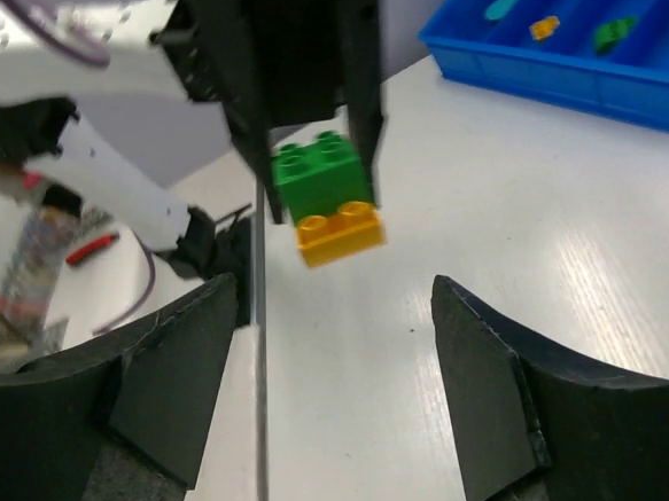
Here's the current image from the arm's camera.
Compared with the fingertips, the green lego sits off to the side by 0.5 cm to the left.
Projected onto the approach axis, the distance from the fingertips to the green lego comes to 4.0 cm.
